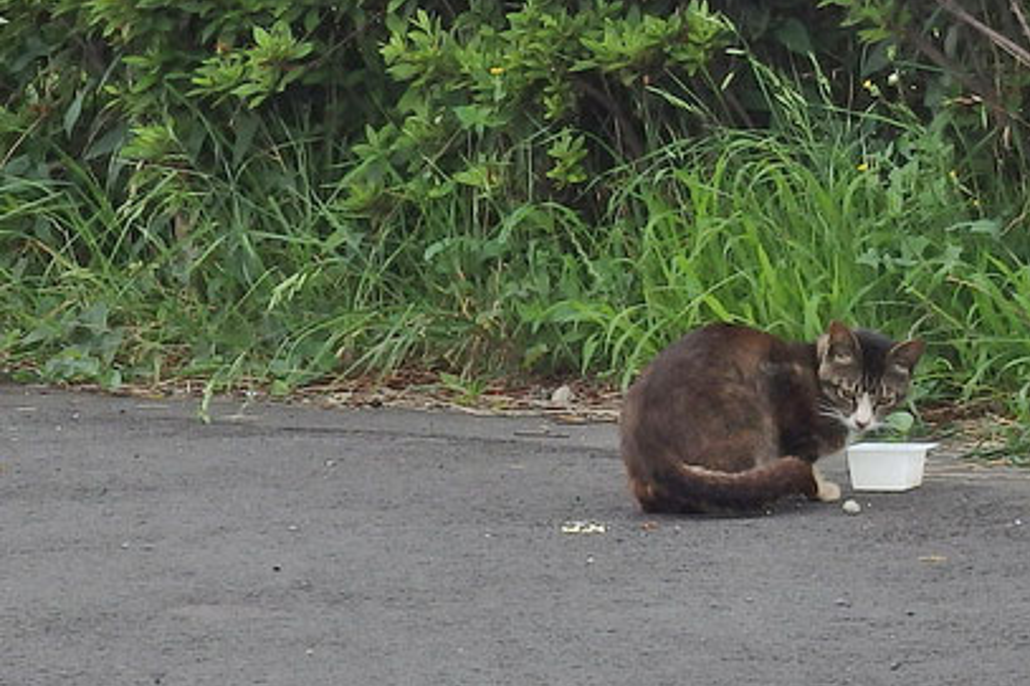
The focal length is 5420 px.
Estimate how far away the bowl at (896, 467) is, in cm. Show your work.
Edges: (847, 466), (926, 466)
Actual span ≈ 9.8 cm
Apparent span = 926 - 847 = 79 px
Distance = focal length · actual span / apparent span = 5420 · 9.8 / 79 = 672.4 cm
